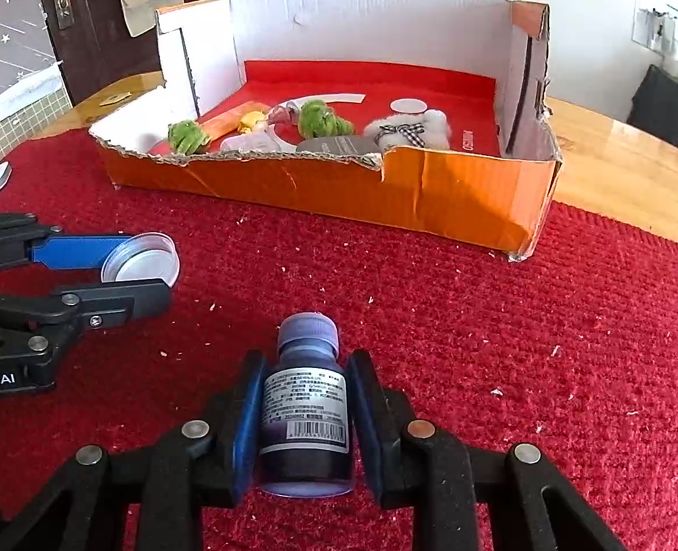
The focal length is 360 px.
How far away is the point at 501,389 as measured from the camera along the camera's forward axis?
11.5 centimetres

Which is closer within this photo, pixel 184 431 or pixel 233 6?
pixel 184 431

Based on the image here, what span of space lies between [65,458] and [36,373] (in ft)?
0.17

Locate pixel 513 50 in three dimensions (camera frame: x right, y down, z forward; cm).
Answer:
(14.9, -18.2, 22.5)

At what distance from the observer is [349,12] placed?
25.9 centimetres

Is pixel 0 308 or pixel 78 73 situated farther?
pixel 78 73

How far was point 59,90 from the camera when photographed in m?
0.71

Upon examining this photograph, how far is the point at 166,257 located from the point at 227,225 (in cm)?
3.8

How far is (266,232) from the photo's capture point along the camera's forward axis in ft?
0.57

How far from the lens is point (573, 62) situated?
0.88 meters

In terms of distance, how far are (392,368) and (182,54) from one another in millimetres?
293

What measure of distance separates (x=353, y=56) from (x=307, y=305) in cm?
26.2

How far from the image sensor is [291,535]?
85mm

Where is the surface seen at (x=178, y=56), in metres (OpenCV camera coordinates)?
(-0.131, -0.185, 0.237)

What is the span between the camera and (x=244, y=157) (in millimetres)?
135

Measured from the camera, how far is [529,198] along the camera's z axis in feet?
0.42

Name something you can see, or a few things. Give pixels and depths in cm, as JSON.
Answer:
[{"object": "box", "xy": [308, 191], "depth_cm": 15.8}, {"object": "bottle", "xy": [308, 410], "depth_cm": 8.1}, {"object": "lid", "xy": [143, 260], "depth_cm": 15.6}]

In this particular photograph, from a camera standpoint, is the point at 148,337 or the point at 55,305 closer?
the point at 55,305
